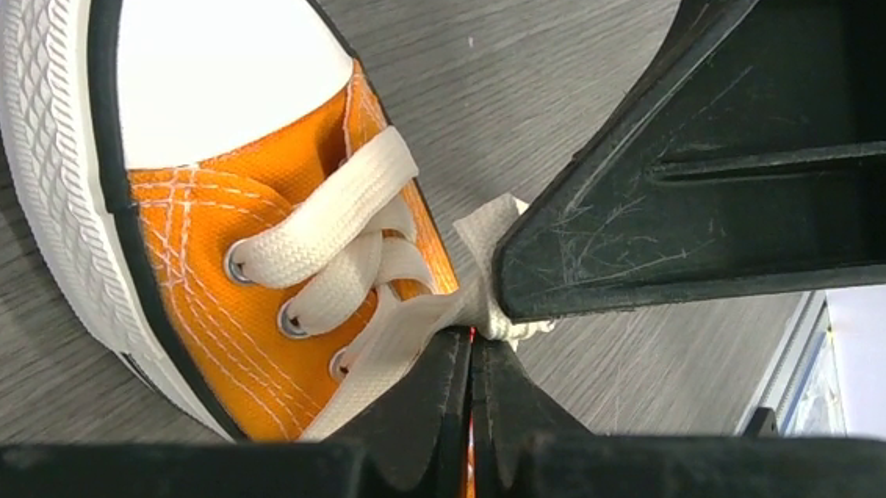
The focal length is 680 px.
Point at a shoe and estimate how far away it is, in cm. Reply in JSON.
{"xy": [208, 154], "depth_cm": 12.5}
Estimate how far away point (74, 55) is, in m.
0.113
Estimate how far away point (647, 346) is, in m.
0.361
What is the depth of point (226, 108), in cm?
12.8
